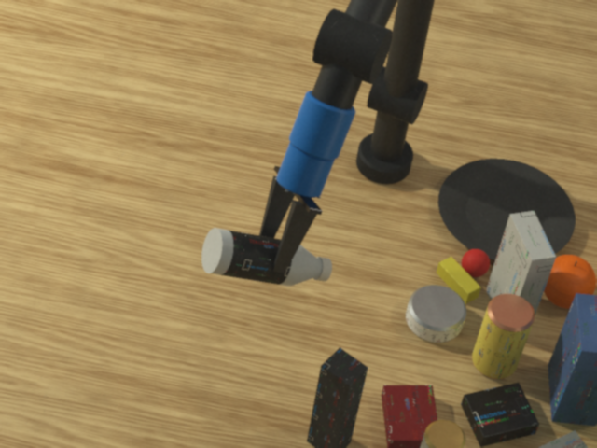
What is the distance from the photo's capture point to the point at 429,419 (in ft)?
6.54

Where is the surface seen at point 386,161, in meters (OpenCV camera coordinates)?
(0.138, -0.097, 2.288)

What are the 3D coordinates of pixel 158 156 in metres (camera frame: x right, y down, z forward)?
(-0.221, -0.107, 2.297)

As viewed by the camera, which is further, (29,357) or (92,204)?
(92,204)

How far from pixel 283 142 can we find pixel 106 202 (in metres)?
0.31

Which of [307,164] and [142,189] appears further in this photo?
[142,189]

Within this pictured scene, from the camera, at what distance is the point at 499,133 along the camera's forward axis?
2.40 metres

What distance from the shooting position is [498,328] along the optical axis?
1.99m

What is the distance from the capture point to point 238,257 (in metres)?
1.76

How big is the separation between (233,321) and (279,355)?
86 mm

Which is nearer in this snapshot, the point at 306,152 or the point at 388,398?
the point at 306,152

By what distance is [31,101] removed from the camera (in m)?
2.35

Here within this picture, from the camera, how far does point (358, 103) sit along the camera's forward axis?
95.22 inches

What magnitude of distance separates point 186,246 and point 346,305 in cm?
25.7

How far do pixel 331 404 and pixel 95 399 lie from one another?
338mm

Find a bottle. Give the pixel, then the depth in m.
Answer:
(258, 259), 1.769 m

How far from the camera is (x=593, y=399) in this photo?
6.541ft

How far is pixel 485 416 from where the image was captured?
2.00 m

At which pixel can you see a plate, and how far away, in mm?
[499, 194], 2309 mm
